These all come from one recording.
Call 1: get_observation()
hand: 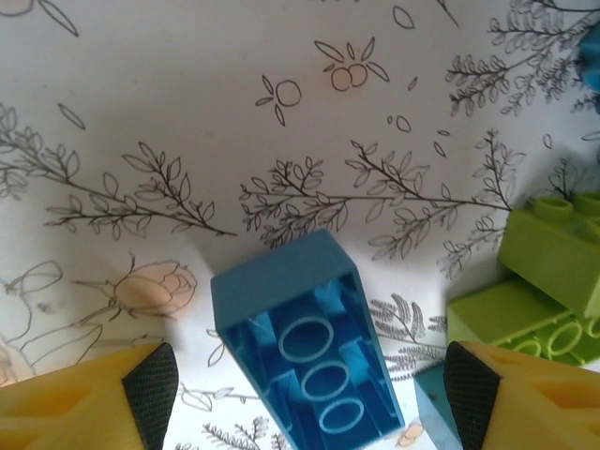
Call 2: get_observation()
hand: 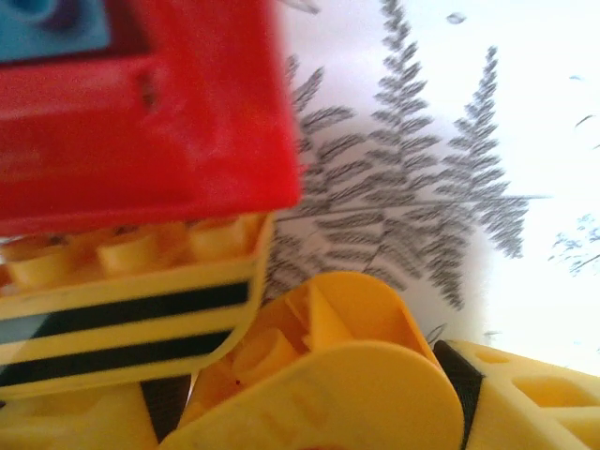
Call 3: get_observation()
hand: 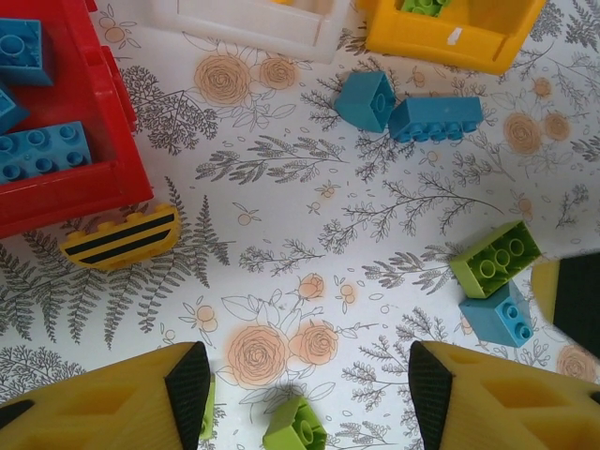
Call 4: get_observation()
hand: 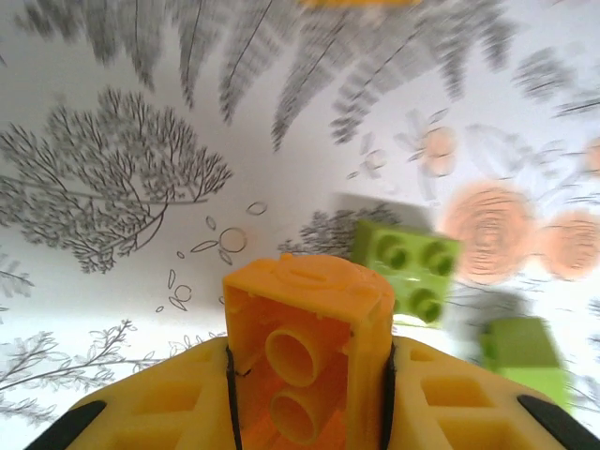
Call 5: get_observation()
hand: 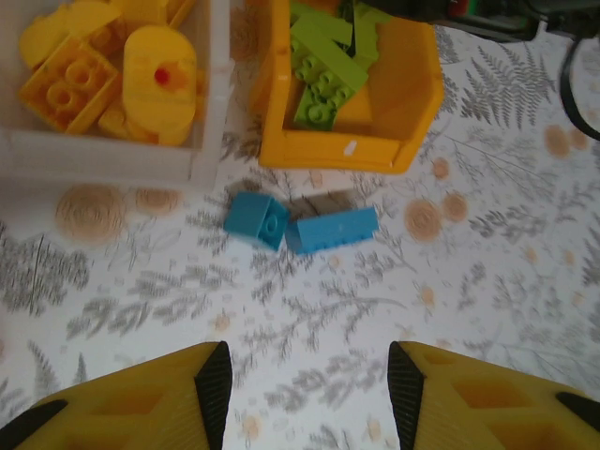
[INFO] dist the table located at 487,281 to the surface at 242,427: 25.3 cm
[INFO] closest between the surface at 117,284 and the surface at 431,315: the surface at 117,284
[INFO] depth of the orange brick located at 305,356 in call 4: 7.9 cm
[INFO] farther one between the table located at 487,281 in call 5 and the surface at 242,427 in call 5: the table located at 487,281 in call 5
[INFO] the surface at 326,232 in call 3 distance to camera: 26.3 cm
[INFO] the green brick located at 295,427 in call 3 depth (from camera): 21.7 cm
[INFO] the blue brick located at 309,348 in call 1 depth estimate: 8.7 cm
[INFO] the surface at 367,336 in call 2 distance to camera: 7.9 cm
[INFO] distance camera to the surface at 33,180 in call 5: 22.4 cm
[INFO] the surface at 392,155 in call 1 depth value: 9.5 cm
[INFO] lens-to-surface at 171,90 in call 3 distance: 25.3 cm
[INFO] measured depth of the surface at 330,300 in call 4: 7.0 cm
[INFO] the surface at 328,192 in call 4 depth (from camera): 12.9 cm
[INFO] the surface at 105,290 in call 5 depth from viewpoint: 23.0 cm
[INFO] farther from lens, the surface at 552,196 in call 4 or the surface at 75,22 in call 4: the surface at 552,196 in call 4
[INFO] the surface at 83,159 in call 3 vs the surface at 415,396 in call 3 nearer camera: the surface at 415,396 in call 3
